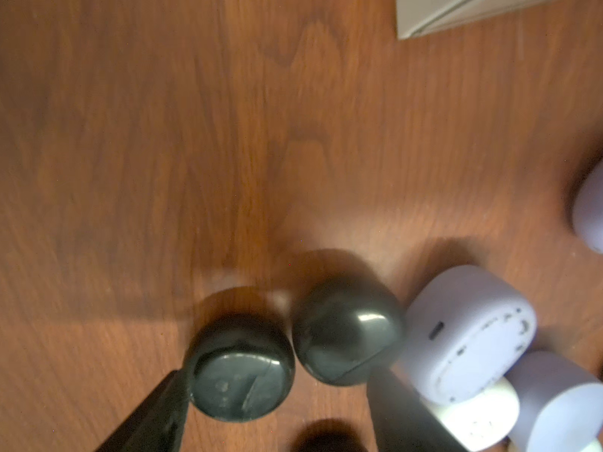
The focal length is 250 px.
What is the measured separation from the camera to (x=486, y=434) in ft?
0.44

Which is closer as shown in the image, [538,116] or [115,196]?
[115,196]

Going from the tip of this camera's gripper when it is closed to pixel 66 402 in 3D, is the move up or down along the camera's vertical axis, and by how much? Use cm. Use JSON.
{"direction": "down", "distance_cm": 3.1}

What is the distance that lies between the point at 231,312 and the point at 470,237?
114mm

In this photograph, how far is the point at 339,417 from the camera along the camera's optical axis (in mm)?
151

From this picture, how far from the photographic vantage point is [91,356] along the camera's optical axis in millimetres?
110

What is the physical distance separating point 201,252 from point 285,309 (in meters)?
0.05

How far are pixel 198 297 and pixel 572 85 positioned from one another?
0.17 m

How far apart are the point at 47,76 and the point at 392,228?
0.14 metres

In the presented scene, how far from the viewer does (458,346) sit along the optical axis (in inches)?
4.10

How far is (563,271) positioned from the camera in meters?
0.14

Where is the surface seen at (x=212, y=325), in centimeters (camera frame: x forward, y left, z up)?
(11.1, 4.0, -4.2)

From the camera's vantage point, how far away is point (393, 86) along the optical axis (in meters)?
0.10

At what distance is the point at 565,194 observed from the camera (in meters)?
0.12

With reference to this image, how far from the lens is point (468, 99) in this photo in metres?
0.10

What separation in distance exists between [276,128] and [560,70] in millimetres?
112

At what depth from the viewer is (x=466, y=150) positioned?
10.8cm

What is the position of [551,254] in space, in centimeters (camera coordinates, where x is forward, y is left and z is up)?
(13.4, -12.1, -1.3)

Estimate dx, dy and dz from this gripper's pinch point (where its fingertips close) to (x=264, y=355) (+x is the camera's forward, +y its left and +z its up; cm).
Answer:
(1.1, 0.8, 0.1)

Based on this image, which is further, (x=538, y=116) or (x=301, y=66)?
(x=538, y=116)

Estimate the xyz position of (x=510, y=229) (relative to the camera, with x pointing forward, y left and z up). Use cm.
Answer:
(12.5, -9.6, -0.2)

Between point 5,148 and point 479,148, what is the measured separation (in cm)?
17.6

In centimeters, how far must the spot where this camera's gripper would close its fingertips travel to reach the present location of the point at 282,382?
2.0

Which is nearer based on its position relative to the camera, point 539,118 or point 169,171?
point 169,171

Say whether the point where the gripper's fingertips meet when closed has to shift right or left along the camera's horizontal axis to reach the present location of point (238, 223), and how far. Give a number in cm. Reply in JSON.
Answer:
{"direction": "left", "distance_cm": 1.8}
